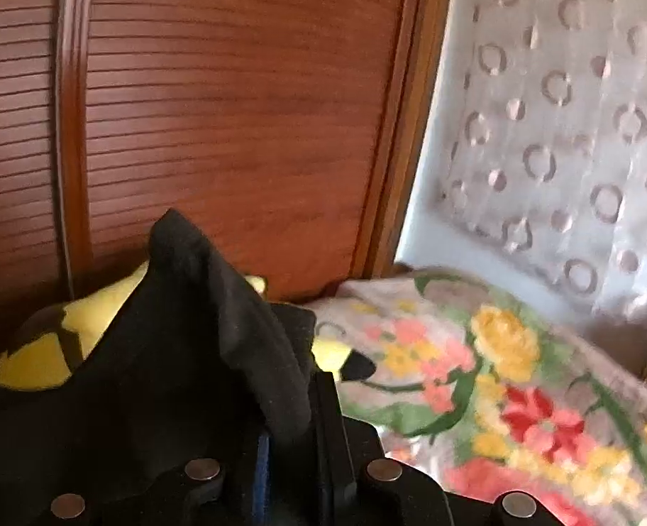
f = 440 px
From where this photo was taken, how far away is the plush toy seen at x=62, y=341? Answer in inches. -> approximately 16.9 in
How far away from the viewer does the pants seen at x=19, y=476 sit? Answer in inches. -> approximately 4.6 in
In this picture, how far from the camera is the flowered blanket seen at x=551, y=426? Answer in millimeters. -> approximately 756 mm
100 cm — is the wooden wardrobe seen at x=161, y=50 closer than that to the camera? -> yep
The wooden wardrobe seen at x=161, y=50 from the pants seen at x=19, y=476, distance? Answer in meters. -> approximately 0.608 m
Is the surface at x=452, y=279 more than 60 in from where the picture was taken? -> nope
